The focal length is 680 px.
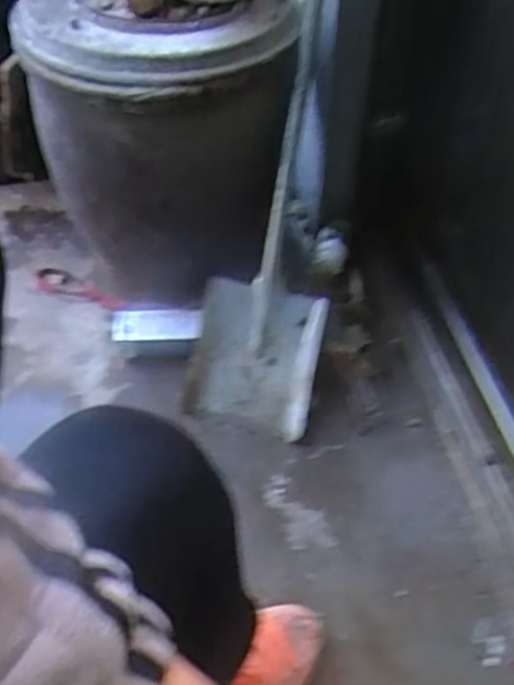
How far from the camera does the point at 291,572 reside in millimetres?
726

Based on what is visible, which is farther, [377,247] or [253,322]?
[377,247]

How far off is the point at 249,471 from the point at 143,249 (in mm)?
288

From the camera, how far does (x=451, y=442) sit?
77.8cm

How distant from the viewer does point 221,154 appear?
695 mm

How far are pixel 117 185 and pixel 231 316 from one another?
205 mm

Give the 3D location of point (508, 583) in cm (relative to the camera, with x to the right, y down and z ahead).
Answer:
(25.0, 23.9, 69.2)

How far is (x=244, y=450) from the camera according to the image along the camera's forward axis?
0.805 metres

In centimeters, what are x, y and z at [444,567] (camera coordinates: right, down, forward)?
(19.3, 23.1, 71.5)

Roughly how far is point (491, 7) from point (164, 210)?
0.386 metres

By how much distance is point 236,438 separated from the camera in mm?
813

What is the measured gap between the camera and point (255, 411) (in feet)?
2.680

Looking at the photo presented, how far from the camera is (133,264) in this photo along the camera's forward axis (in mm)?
838

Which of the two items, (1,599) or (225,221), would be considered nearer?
(1,599)

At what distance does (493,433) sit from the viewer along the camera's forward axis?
0.758 meters

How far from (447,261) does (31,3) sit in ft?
1.789

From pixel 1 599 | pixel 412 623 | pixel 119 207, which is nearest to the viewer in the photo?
pixel 1 599

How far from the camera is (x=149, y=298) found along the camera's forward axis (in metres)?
0.876

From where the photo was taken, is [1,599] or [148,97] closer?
[1,599]

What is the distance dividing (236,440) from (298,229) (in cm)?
33.4

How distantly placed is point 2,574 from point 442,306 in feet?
2.237

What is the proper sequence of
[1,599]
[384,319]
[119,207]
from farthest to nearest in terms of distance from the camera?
[384,319] → [119,207] → [1,599]

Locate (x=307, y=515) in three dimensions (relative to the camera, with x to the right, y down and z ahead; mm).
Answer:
(55, 189, 760)
